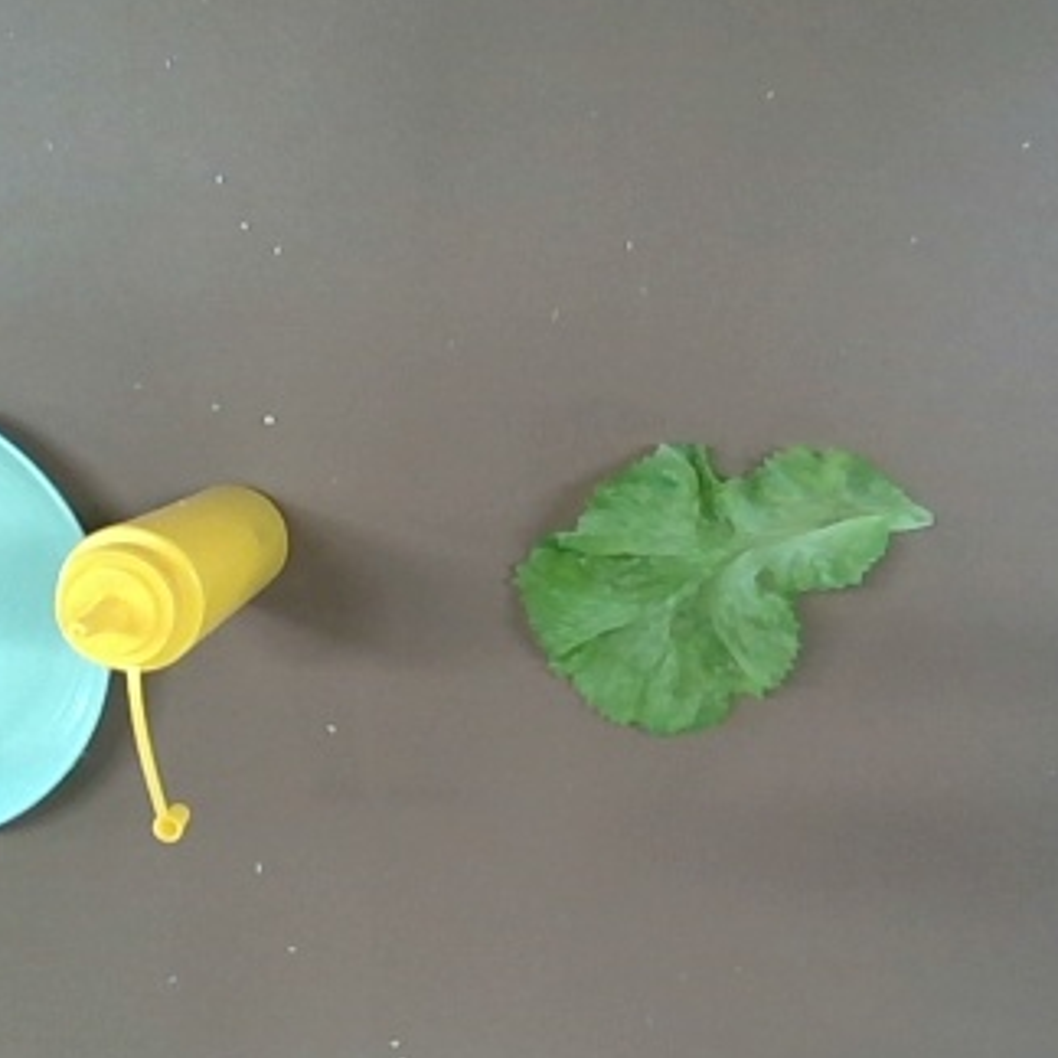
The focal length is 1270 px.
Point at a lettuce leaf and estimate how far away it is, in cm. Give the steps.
Position in the image: (657, 602)
Edges: (585, 693), (814, 447)
Apparent span = √((814 - 585)² + (693 - 447)²) = 336 px
Real span ≈ 14.1 cm
Depth = focal length · real span / apparent span = 1270 · 14.1 / 336 = 53.3 cm
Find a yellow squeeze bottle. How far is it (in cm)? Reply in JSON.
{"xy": [148, 586], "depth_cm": 38.9}
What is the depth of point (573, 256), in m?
0.507
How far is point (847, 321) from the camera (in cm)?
51.2
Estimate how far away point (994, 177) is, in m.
0.497
